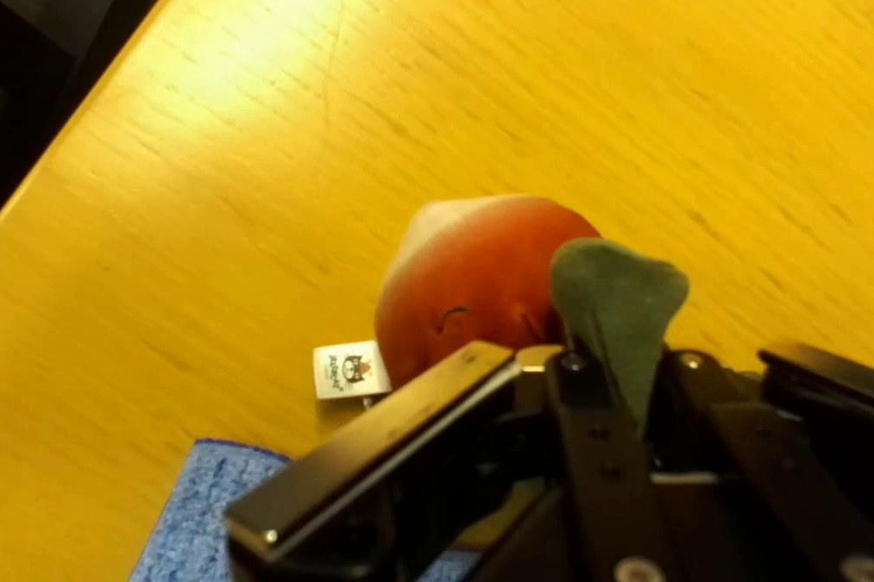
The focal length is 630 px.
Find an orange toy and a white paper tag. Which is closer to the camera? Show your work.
Orange toy: at (492, 280), depth: about 16.0 cm
White paper tag: at (353, 371), depth: about 22.7 cm
Depths: 16.0 < 22.7
Answer: orange toy
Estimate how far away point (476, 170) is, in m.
0.241
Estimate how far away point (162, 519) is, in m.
0.201
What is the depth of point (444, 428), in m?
0.107
